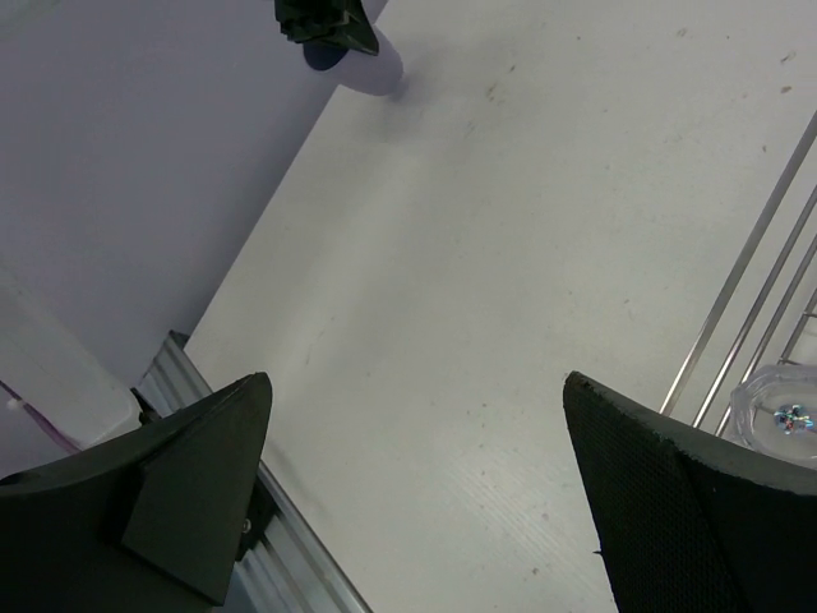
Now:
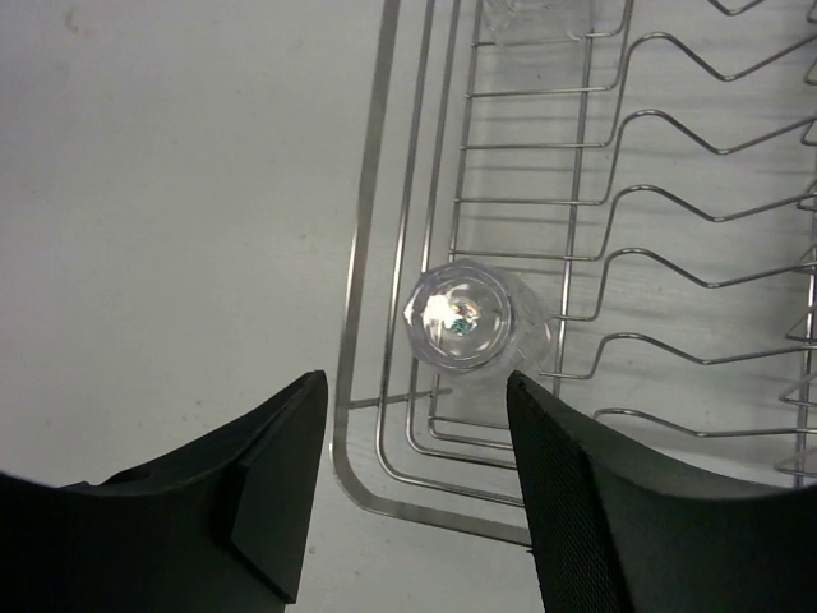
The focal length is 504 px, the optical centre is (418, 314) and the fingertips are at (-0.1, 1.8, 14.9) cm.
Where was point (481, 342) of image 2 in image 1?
[813, 454]
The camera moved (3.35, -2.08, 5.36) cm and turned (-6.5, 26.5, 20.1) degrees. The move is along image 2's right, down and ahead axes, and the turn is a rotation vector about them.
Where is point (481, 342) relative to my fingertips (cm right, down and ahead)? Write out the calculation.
In image 1: (813, 454)
Lens distortion: too large to triangulate
Estimated depth ≈ 19.5 cm
Right of the camera = (x − centre x) × depth ÷ focal length = (481 − 418) × 19.5 ÷ 504 = 2.4 cm
Down from the camera = (y − centre y) × depth ÷ focal length = (342 − 314) × 19.5 ÷ 504 = 1.1 cm
From the fingertips = (right, down, depth) − fingertips = (2.4, 1.1, 19.5) − (-0.1, 1.8, 14.9) = (2.5, -0.7, 4.6) cm
Is that point where the fingertips would close? no
